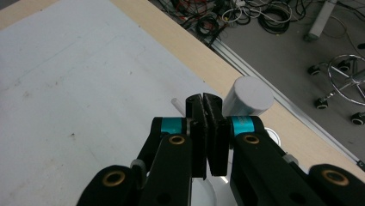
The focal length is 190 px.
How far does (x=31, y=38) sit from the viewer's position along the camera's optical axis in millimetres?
398

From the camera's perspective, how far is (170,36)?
1.370 ft

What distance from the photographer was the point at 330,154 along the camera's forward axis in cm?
34.8

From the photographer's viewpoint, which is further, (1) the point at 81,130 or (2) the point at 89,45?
(2) the point at 89,45

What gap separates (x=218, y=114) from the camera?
89mm

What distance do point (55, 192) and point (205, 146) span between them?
31.7 centimetres

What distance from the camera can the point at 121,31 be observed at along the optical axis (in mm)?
411

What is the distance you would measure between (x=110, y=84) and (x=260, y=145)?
0.342m

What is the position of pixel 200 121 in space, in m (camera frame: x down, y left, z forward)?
(0.008, -0.008, 0.087)

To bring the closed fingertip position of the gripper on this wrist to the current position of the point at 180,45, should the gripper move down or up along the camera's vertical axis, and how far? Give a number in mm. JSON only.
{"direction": "up", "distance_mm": 134}

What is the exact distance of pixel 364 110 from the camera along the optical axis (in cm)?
108.0

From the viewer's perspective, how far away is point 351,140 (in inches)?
39.89

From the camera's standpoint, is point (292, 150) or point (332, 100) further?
point (332, 100)

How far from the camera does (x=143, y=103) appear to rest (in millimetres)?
349

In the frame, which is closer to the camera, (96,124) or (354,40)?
(96,124)

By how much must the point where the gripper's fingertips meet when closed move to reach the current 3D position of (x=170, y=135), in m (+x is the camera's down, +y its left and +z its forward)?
(0.005, 0.014, -0.035)

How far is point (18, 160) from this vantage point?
0.305 m

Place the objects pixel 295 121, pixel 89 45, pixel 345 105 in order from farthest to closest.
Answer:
pixel 345 105, pixel 89 45, pixel 295 121

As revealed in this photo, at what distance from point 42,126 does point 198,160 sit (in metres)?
0.352

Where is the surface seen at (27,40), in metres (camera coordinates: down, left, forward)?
(-0.136, 0.328, 0.396)

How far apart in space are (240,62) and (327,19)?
0.701m

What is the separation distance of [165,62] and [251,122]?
31.9cm

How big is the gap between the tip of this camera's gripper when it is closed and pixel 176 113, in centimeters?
23.2

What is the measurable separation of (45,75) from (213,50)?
99.4 cm

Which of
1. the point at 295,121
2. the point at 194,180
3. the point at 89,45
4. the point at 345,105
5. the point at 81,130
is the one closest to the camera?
the point at 194,180

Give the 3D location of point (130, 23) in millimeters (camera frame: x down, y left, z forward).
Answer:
(-181, 116, 421)

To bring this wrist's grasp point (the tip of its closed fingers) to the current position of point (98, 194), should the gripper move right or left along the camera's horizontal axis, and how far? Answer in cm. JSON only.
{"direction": "left", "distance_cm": 3.2}
